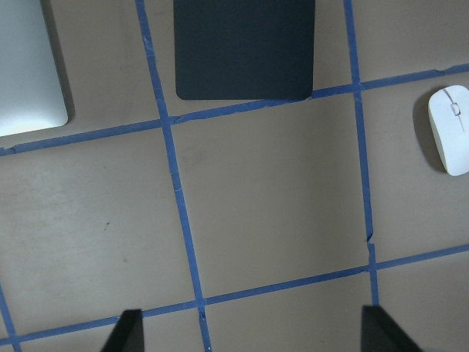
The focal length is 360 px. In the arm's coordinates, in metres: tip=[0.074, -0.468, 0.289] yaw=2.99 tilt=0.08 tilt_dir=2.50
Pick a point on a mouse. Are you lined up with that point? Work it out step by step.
Mouse: pixel (449, 104)
Going straight down, the gripper lands at: (217, 201)
Error right in the image ≈ 0.285 m
Error up in the image ≈ 0.116 m
Image right, in the arm's axes = (cos(yaw), sin(yaw)) = (cos(2.99), sin(2.99)) = (-0.989, 0.151)
Image up, in the arm's axes = (-sin(yaw), cos(yaw)) = (-0.151, -0.989)
Move = error right · image right + error up · image up = 0.285 · (-0.989, 0.151) + 0.116 · (-0.151, -0.989) = (-0.299, -0.072) m
Goal = tip + move = (0.074, -0.468) + (-0.299, -0.072) = (-0.225, -0.540) m
Distance to move = √((-0.299)² + (-0.072)²) = 0.308 m
Lined up (within 0.02 m)? 0.308 ≥ 0.02, so no
